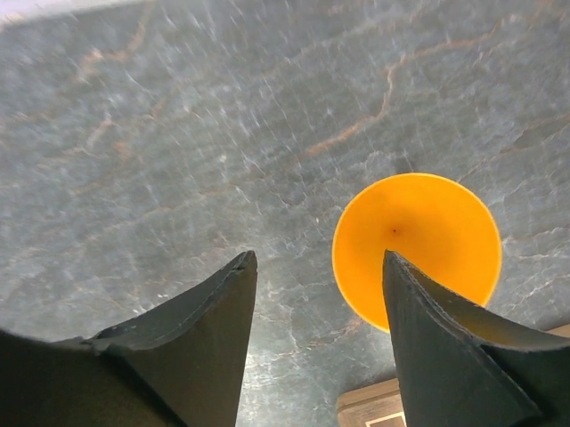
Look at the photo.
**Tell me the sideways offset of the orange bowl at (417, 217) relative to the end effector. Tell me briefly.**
5.3 cm to the right or so.

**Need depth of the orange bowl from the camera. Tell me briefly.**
About 21.1 cm from the camera.

